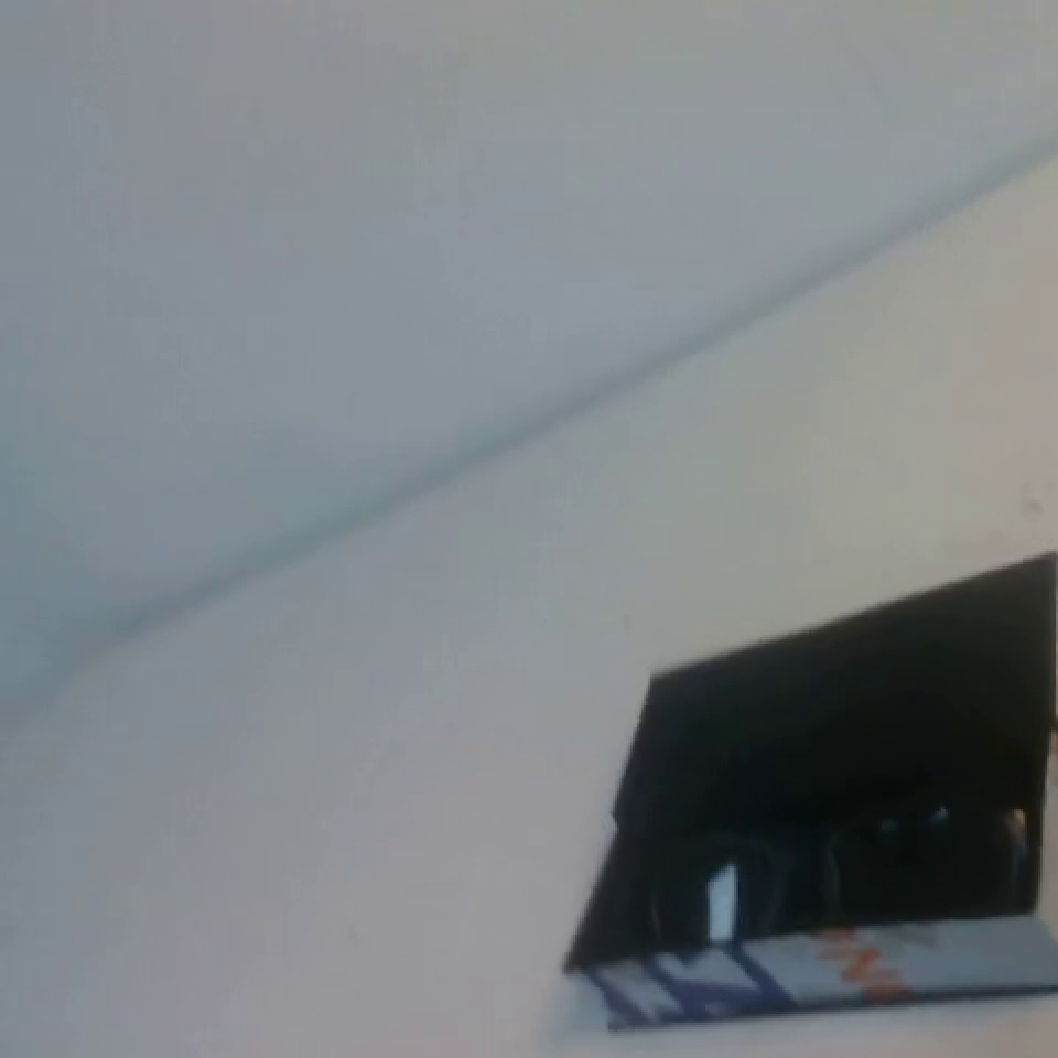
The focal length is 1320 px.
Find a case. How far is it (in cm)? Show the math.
Position in the image: (849, 706)
Endpoints: (810, 632), (843, 1005)
Apparent size = √((843 − 810)² + (1005 − 632)²) = 374 px
True size ≈ 12.5 cm
Distance from the camera = focal length × true size / apparent size = 1320 × 12.5 / 374 = 44.1 cm
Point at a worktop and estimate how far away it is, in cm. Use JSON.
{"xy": [400, 730], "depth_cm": 69.9}
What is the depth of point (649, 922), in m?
0.421
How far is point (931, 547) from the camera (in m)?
0.538
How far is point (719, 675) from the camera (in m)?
0.479
